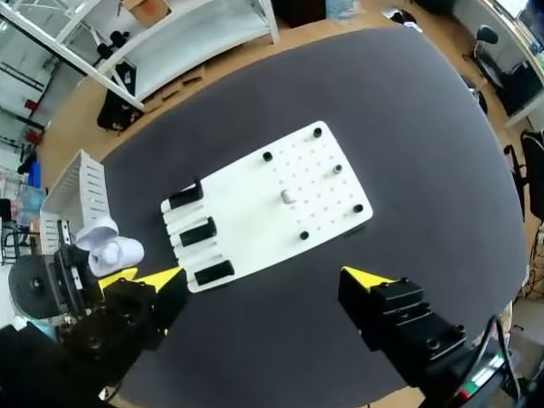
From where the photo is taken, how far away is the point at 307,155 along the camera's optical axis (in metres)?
0.292

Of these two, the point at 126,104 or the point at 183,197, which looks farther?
the point at 126,104

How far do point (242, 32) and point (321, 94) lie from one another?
4.170 ft

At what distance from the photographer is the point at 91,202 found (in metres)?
0.310

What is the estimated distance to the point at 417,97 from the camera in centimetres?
27.5

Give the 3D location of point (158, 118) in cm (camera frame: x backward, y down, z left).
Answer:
(-36.4, -17.5, 23.4)

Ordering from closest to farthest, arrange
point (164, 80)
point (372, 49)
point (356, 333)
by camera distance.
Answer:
1. point (356, 333)
2. point (372, 49)
3. point (164, 80)

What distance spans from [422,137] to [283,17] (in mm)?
1599

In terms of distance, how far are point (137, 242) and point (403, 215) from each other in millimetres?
322

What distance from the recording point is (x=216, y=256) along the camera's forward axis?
0.298 m

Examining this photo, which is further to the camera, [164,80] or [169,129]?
[164,80]

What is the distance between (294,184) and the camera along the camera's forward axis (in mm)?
291

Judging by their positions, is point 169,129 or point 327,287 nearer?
point 327,287

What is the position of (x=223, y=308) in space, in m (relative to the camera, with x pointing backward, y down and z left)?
(-0.291, 0.162, 0.075)

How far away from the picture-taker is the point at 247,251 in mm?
291

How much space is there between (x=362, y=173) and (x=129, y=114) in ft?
5.458

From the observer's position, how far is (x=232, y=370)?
274mm

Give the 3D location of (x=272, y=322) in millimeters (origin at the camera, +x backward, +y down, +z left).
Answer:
(-276, 175, -2)

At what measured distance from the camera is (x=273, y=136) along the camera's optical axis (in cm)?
31.0

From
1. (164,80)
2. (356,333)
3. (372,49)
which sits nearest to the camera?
(356,333)

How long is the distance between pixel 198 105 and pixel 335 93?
247 millimetres

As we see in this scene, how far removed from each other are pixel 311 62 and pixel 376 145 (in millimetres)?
192

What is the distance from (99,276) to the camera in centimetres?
13.0
